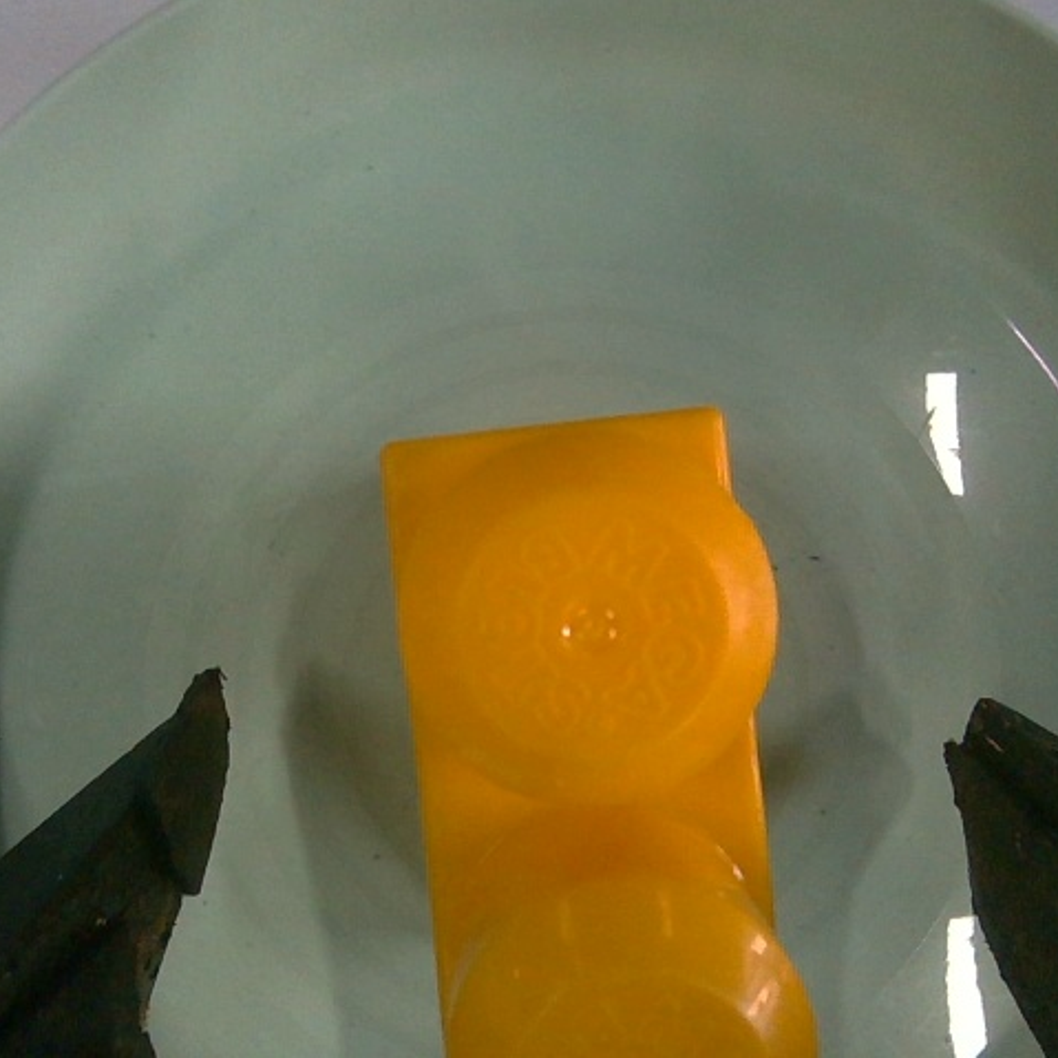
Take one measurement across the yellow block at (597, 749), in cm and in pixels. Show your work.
Real size ~ 3.1 cm
Endpoints: (419, 767), (757, 733)
Apparent size = sqrt((757 - 419)**2 + (767 - 733)**2) = 340 px
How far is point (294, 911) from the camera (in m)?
0.11
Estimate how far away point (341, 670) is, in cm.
11.4
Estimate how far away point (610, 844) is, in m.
0.08
